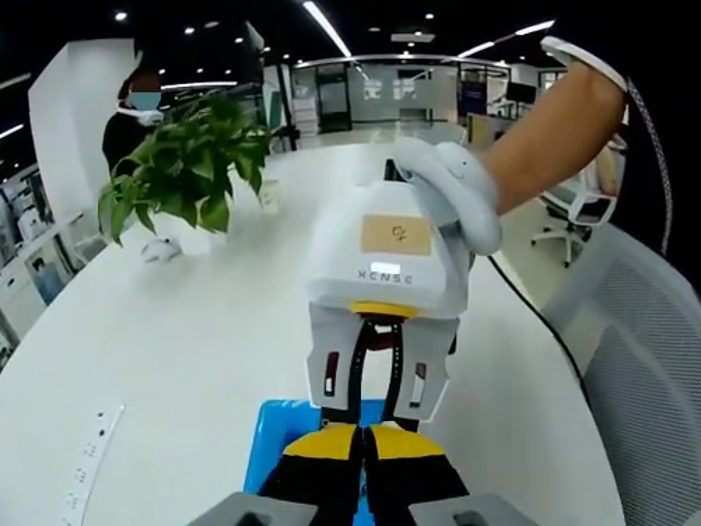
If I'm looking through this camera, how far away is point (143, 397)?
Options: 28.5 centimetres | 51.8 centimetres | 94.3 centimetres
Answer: 28.5 centimetres
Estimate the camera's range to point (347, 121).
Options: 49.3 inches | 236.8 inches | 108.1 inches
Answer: 236.8 inches
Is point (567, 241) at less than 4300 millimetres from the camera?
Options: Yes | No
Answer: Yes
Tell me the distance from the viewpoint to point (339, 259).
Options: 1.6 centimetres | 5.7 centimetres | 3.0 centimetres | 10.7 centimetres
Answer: 10.7 centimetres
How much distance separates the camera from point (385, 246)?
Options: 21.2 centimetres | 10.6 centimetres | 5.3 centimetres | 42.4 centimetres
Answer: 10.6 centimetres
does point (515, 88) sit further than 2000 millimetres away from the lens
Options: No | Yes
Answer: Yes
